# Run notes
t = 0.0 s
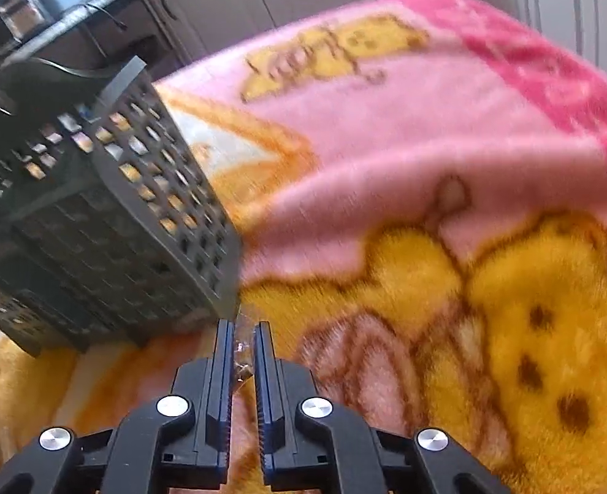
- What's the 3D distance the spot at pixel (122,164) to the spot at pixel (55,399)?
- 169 millimeters
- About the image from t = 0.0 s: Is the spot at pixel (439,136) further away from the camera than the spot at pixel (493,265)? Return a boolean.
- true
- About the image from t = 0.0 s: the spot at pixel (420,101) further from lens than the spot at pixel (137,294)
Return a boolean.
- true
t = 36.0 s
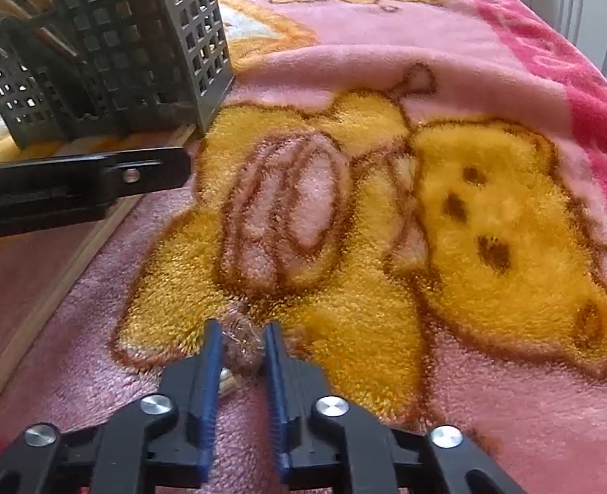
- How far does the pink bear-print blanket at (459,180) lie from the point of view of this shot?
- 163 millimeters
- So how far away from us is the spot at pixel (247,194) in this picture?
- 167 millimeters
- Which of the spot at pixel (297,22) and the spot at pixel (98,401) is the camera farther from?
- the spot at pixel (297,22)
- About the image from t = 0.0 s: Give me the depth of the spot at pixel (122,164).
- 119 millimeters
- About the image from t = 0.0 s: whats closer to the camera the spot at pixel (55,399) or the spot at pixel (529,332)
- the spot at pixel (529,332)
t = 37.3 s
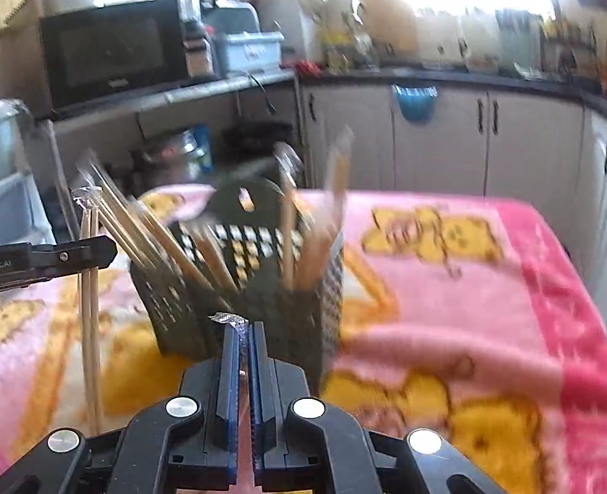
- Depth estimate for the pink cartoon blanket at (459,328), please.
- 361 millimeters
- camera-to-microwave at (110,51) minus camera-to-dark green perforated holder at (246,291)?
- 493 millimeters
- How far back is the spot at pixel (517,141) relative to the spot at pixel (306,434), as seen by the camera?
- 1188 millimeters
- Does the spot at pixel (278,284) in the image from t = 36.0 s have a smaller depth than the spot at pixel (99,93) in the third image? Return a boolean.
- true
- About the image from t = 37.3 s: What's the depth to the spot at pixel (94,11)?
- 696 millimeters
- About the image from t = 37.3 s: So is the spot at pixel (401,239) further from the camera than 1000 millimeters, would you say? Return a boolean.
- false
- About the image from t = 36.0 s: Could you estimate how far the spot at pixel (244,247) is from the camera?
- 149 millimeters
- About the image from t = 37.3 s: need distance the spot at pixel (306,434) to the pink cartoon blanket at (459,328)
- 331 millimeters
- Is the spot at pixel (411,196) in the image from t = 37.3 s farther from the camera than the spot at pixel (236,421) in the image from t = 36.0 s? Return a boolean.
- true
